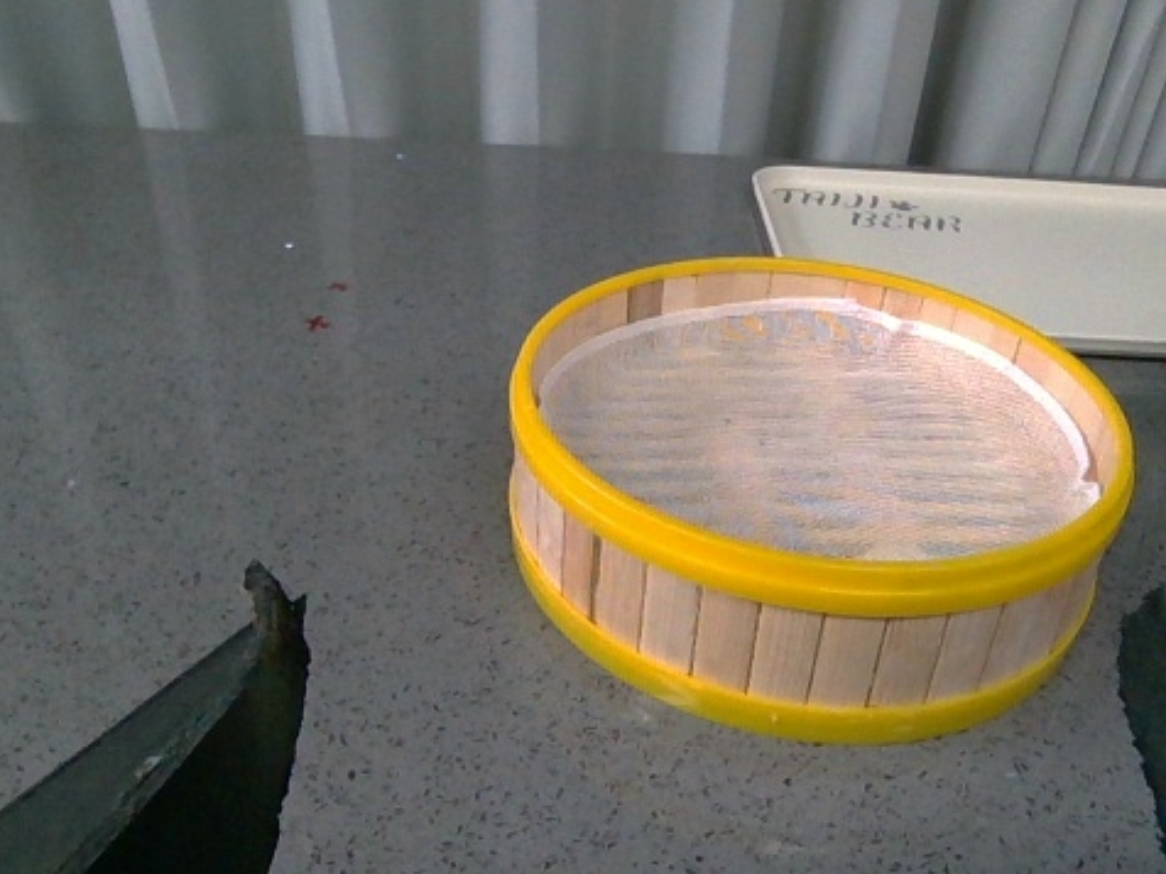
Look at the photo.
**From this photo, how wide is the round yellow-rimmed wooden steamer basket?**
18.2cm

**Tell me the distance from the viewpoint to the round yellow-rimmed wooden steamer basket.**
27.9cm

